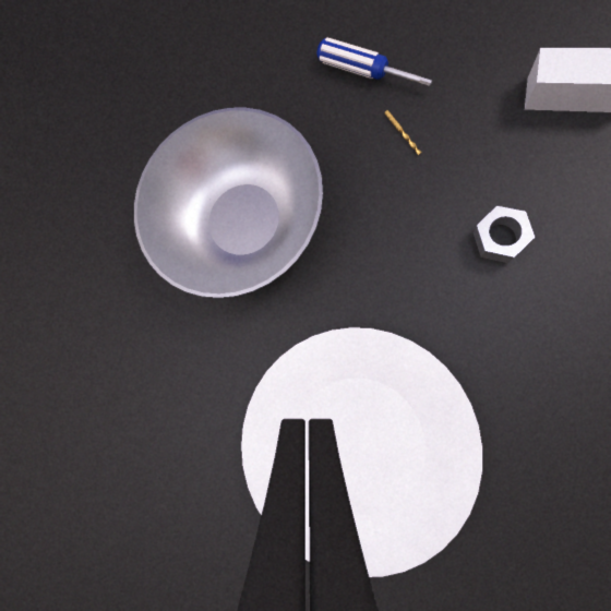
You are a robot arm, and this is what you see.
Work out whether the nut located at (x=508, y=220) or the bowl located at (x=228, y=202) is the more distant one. The bowl.
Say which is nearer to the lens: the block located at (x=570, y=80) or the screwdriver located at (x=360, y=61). The block.
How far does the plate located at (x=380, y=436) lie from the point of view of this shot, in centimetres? 37.3 cm.
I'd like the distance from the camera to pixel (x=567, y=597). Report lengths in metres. 0.333 m.
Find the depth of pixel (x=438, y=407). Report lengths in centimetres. 36.1 cm.
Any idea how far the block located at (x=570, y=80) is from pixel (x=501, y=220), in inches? 4.6 in.
